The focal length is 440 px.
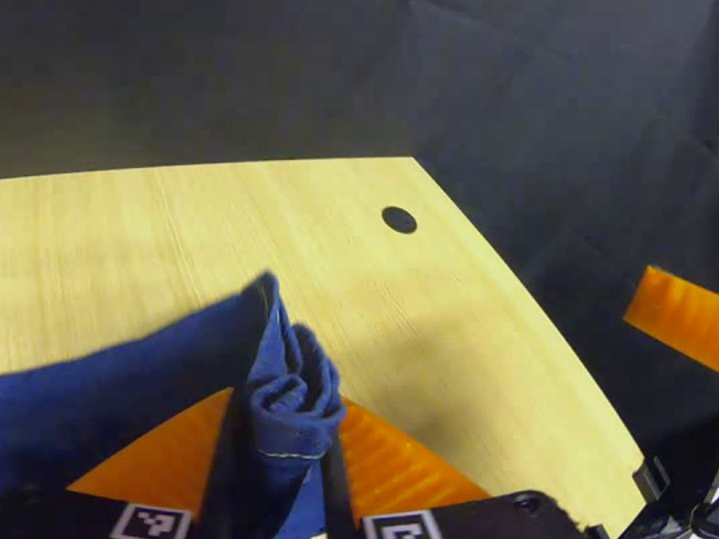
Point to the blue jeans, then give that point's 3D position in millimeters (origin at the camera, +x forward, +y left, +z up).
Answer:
(36, 428), at (180, 179, -114)

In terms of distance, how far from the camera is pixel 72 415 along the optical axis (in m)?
0.200

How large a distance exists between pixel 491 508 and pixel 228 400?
8.8 cm

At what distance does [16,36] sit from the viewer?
0.177 meters

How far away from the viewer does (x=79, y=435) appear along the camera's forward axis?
0.637 feet

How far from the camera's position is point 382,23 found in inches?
13.99

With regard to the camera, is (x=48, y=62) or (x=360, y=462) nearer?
(x=360, y=462)

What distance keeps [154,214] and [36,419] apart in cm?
22.3

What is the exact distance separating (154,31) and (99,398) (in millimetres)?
299

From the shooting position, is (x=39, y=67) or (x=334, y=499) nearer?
(x=334, y=499)

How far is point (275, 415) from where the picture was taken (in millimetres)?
110

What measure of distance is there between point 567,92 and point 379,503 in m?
0.734

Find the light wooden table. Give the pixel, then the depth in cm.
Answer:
[36, 255], 24.8 cm

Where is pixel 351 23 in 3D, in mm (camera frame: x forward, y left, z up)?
(339, -1, 259)

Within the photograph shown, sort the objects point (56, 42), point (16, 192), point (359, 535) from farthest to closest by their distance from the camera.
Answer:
1. point (16, 192)
2. point (56, 42)
3. point (359, 535)

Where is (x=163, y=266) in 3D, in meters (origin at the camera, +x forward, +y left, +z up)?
(0.318, 0.157, 0.001)

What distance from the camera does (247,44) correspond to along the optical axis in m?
0.304

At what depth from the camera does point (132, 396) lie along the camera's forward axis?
234 millimetres

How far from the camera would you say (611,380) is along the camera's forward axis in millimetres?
860
